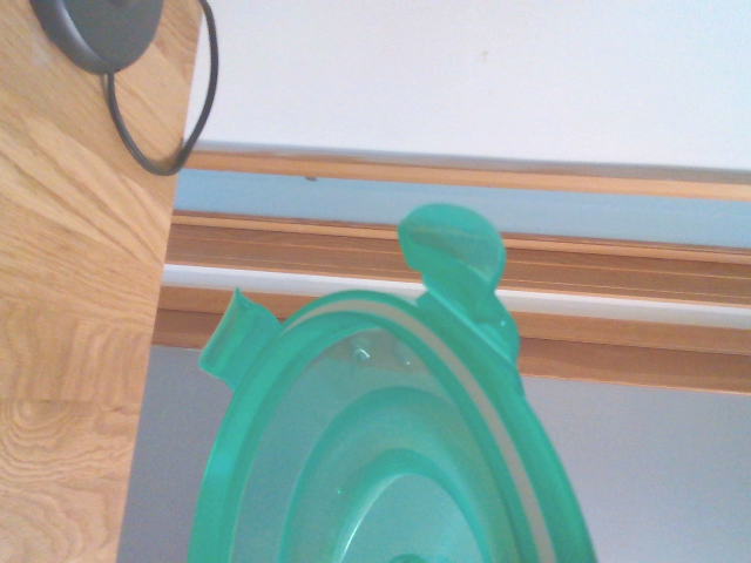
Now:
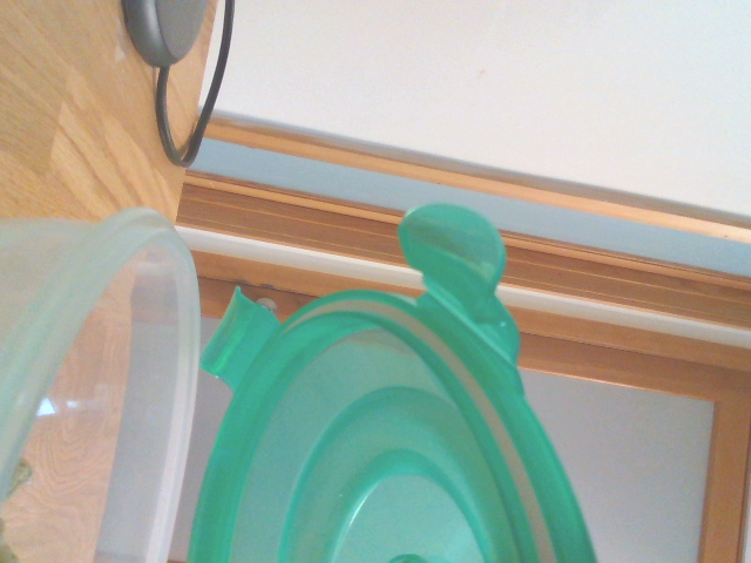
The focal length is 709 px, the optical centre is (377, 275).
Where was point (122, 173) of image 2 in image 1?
[67, 173]
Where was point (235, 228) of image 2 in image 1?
[323, 267]
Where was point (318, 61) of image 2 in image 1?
[326, 75]
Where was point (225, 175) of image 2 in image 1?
[309, 216]
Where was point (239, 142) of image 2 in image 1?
[284, 171]
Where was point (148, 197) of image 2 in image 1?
[117, 202]
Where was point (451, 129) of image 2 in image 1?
[478, 128]
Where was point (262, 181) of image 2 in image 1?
[343, 218]
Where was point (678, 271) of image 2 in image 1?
out of view
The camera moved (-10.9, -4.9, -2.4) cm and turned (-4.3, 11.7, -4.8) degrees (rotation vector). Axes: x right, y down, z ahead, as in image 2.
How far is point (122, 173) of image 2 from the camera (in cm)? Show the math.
In image 1: (67, 173)
Lens distortion: small
With the camera's turn undone = (67, 173) rotated by (4.3, -11.7, 4.8) degrees = (-118, 66)
Parallax in x = -118 - 122 = -240 px
Pixels from centre = -118 - 377 = -495 px
Depth = (focal length * move right - pixels from centre * move ahead) / parallax = (709 * (-10.9) - (-495) * (-2.4)) / (-240) = (-7728.1 - 1188) / (-240) = -8916.1 / (-240) = 37.2 cm
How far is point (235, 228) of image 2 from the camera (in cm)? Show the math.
In image 1: (323, 267)
Lens distortion: small
With the camera's turn undone = (323, 267) rotated by (4.3, -11.7, 4.8) degrees = (176, 201)
Parallax in x = 176 - 235 = -59 px
Pixels from centre = 176 - 377 = -201 px
Depth = (focal length * move right - pixels from centre * move ahead) / parallax = (709 * (-10.9) - (-201) * (-2.4)) / (-59) = (-7728.1 - 482.4) / (-59) = -8210.5 / (-59) = 139.2 cm
